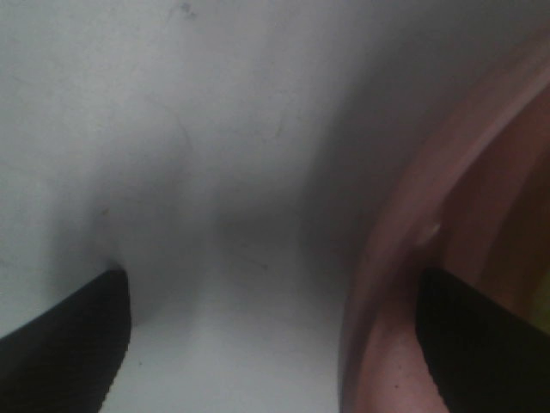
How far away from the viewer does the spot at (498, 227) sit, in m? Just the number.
0.114
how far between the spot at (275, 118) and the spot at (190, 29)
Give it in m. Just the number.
0.028
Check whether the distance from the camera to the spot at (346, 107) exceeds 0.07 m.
Yes
